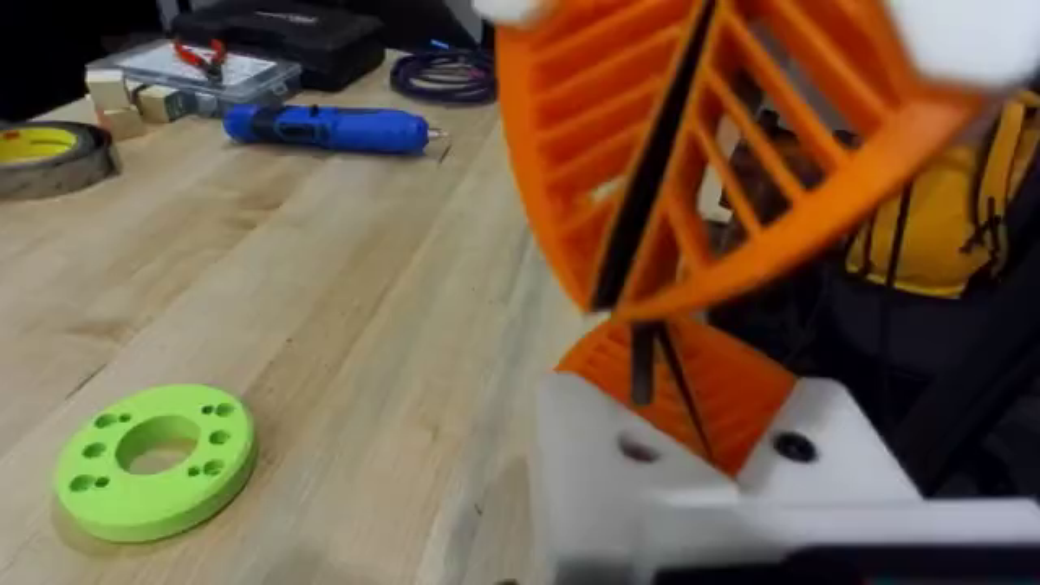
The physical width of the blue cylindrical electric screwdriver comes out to 4 cm.
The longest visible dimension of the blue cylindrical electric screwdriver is 21 cm.
